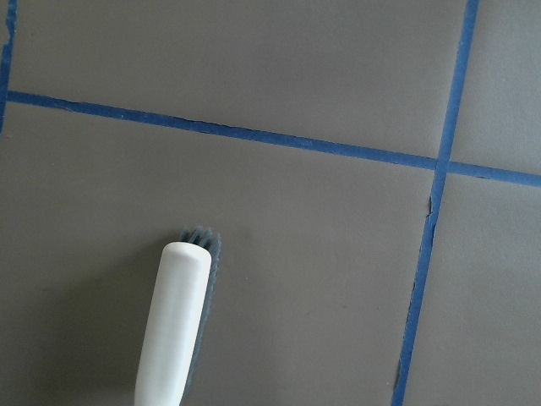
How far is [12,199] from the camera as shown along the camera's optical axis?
1.176 feet

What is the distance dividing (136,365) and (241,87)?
10.70 inches

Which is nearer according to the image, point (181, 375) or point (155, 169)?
point (181, 375)

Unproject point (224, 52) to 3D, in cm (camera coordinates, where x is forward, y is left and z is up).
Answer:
(34.4, 4.1, 13.2)

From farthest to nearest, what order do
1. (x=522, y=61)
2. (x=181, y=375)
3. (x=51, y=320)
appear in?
(x=51, y=320), (x=522, y=61), (x=181, y=375)

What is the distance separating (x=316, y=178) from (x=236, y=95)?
10.2cm

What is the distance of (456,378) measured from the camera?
35.1cm

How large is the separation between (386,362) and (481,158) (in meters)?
0.199

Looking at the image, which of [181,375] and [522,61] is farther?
[522,61]

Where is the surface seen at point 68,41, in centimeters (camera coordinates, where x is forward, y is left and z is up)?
(34.8, 18.2, 14.3)

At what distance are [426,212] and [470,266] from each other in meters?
0.061

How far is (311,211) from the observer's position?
348 mm

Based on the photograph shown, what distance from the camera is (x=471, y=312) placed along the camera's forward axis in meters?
0.347

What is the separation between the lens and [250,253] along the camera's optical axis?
35.2 centimetres

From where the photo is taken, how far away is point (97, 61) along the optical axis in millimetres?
348

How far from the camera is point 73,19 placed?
347 mm

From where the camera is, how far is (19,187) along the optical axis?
0.357 meters

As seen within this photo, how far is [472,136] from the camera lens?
340mm

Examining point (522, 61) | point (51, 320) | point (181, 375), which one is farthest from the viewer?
point (51, 320)

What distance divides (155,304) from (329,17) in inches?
10.99

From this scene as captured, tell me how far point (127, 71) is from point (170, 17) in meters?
0.061

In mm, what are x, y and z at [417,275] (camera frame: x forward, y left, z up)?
(348, -129, -65)

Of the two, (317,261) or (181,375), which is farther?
(317,261)
